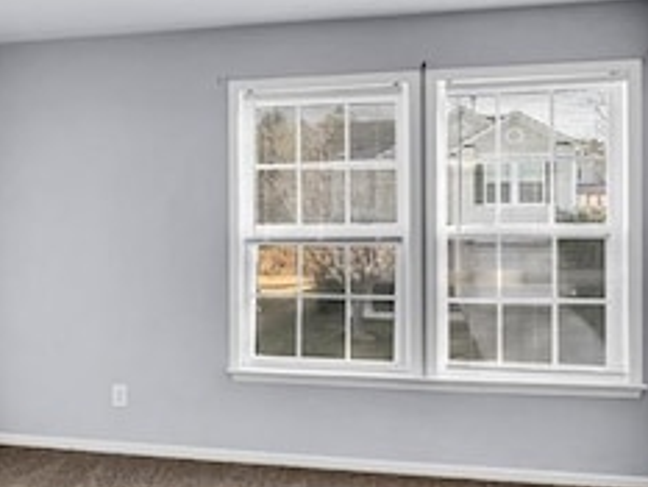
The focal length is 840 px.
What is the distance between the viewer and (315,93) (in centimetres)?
449

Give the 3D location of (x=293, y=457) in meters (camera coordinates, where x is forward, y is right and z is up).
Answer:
(4.45, -0.18, -1.12)

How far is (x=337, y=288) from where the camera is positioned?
453 cm

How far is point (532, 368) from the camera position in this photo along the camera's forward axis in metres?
4.45

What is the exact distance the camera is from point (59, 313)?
14.8ft

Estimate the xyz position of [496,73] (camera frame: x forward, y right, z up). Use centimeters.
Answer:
(437, 80, 83)

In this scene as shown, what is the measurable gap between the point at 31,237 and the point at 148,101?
3.33ft

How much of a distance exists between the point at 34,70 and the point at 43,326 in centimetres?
145

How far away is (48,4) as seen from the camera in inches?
150

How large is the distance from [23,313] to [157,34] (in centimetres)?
173

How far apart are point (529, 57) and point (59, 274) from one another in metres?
2.67

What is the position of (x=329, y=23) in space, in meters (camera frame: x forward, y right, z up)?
(4.43, 0.00, 1.14)

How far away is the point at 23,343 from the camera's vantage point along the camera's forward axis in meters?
4.53

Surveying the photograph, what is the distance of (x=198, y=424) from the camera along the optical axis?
449 centimetres

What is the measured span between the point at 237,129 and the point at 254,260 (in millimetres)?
707

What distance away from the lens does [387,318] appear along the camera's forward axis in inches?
177

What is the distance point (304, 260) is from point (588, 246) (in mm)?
1374

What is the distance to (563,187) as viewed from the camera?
4.45 meters
